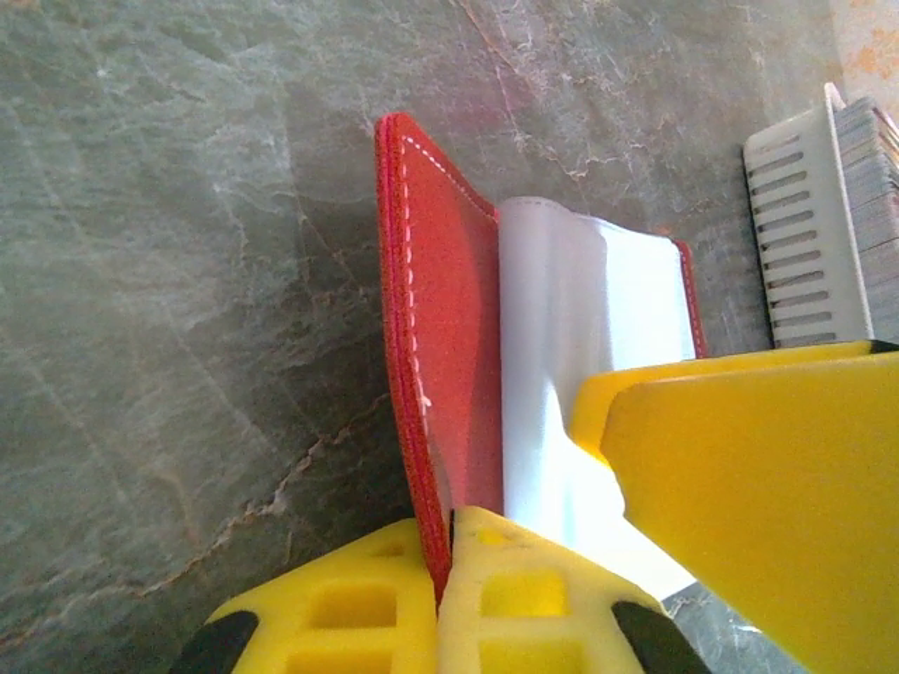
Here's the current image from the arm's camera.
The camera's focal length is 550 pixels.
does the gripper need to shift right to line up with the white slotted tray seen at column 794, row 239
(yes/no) yes
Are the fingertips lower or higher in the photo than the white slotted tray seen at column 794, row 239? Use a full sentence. The fingertips are lower in the photo.
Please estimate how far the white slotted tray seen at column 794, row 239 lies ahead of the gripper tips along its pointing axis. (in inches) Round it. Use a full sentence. The fingertips would draw even with the white slotted tray seen at column 794, row 239 after a forward move of 7 inches.
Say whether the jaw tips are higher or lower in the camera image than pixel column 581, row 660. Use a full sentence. In the camera image, the jaw tips appear higher than pixel column 581, row 660.
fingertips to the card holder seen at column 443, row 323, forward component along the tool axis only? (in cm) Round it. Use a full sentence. The forward distance from the fingertips along the gripper's pointing direction to the card holder seen at column 443, row 323 is 1 centimetre.
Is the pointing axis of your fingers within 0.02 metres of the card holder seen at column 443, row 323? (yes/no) no
